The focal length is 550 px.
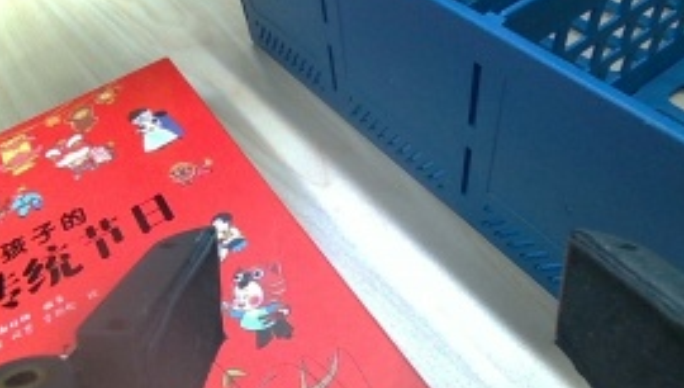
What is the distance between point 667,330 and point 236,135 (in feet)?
0.72

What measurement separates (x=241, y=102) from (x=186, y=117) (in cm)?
4.8

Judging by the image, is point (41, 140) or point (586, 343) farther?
point (41, 140)

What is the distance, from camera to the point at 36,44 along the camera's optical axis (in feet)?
1.12

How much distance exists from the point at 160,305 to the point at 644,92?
0.818ft

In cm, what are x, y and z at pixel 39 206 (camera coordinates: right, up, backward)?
(-11.8, -0.5, -21.3)

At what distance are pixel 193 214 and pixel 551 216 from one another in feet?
0.41

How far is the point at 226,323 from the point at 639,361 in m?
0.12

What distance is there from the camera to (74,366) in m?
0.07

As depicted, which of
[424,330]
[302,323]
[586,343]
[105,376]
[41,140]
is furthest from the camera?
[41,140]

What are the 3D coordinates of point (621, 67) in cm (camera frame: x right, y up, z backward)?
(11.8, 5.3, -23.5)

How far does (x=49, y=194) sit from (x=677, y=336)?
0.22 m

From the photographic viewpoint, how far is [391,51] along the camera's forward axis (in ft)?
0.66

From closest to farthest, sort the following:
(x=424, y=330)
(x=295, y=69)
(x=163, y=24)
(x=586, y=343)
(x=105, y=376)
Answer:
1. (x=105, y=376)
2. (x=586, y=343)
3. (x=424, y=330)
4. (x=295, y=69)
5. (x=163, y=24)

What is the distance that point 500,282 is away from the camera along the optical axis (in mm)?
202

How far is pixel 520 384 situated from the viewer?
17.7 cm

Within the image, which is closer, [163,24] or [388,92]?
[388,92]

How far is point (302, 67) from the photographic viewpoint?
0.27 meters

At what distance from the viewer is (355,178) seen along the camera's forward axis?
0.24m

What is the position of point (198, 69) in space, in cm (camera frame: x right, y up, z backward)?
(-7.8, 6.7, -30.4)

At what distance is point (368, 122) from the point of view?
9.61 inches

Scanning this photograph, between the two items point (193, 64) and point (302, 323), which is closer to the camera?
point (302, 323)

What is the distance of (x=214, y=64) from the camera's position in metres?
0.30
